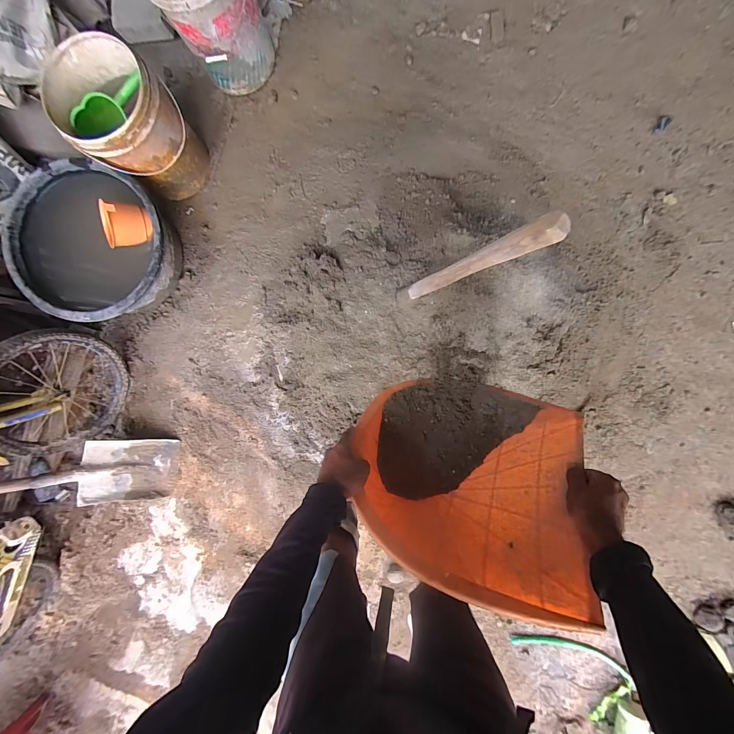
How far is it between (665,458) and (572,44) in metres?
1.503

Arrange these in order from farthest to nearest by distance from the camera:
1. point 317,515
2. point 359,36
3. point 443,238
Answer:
point 359,36, point 443,238, point 317,515

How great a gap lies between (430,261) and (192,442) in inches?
45.16

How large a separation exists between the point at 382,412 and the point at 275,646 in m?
0.418

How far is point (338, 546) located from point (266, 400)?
64.0 centimetres

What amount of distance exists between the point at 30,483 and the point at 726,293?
94.88 inches

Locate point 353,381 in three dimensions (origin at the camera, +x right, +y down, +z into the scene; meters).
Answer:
(-0.046, 0.052, 1.164)

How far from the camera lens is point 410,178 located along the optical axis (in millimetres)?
1215

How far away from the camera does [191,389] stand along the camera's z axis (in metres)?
1.320

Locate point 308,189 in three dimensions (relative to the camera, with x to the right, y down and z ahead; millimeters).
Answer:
(-223, -676, 1257)

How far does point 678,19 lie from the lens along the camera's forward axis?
1094 mm

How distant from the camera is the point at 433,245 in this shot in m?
1.126

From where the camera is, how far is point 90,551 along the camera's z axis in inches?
52.62

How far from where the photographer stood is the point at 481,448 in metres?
0.677

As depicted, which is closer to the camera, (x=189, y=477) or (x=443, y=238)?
(x=443, y=238)

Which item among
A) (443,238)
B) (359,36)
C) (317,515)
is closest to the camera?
(317,515)

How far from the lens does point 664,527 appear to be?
1191mm

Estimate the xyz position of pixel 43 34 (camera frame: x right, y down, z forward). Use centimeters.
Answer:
(-102.5, -105.5, 104.6)

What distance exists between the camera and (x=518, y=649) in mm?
1230

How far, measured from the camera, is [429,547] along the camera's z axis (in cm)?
56.0

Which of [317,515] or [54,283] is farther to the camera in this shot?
[54,283]

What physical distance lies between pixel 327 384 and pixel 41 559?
4.382ft

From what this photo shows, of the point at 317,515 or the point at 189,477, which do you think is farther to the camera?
the point at 189,477
